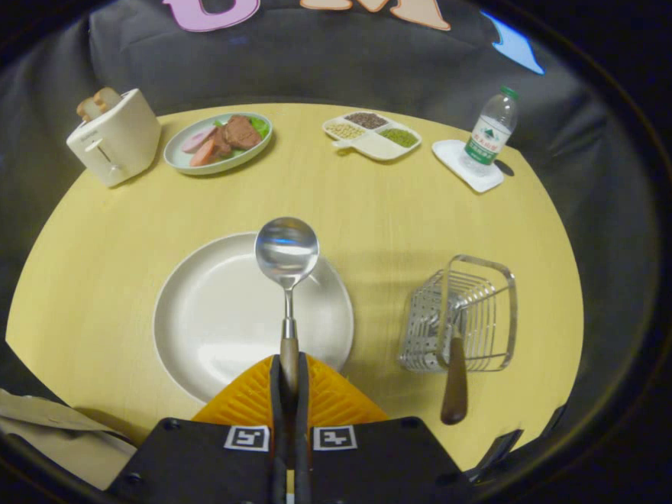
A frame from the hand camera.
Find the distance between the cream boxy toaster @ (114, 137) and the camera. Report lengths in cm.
approximately 25.8 cm
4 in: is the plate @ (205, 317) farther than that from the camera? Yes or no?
yes
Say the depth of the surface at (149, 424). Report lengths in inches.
approximately 6.6 in
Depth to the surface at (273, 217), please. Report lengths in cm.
approximately 32.9 cm
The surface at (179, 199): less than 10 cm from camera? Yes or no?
no
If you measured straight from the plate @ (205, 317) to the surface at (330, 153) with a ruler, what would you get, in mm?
approximately 351 mm
